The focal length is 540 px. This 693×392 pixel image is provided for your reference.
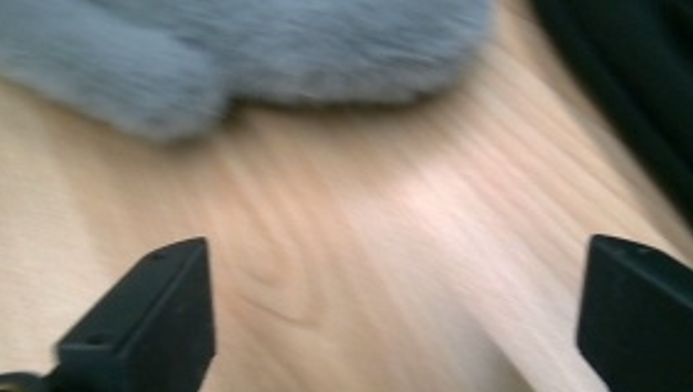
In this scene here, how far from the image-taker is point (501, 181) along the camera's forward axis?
5.67 inches

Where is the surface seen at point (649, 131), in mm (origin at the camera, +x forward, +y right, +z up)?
(146, 83, 17)

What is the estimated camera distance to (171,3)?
14.8 centimetres

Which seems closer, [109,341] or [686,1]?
[109,341]

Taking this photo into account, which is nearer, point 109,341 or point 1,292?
point 109,341

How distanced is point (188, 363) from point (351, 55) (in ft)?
0.310

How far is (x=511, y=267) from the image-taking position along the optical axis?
13.0cm

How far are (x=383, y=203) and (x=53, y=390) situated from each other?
0.306 feet

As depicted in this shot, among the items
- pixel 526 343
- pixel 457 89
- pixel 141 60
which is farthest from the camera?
pixel 457 89

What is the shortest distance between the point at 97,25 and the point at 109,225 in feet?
0.180

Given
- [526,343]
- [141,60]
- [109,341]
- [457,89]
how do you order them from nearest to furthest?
[109,341]
[526,343]
[141,60]
[457,89]

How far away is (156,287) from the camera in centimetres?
7.4

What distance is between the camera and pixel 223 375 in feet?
0.381

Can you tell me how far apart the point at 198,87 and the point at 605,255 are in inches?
4.14

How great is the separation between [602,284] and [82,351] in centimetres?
7.8

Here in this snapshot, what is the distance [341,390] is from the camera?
0.375 feet

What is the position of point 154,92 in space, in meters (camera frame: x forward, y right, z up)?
(0.140, -0.049, 0.026)

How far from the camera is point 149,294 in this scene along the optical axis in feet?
0.238

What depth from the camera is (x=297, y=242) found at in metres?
0.134

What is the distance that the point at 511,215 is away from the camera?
13.8 centimetres

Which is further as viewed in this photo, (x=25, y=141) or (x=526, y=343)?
(x=25, y=141)

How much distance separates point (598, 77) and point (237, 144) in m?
0.106

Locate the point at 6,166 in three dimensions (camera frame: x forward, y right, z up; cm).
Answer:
(14.8, -9.4, 0.8)
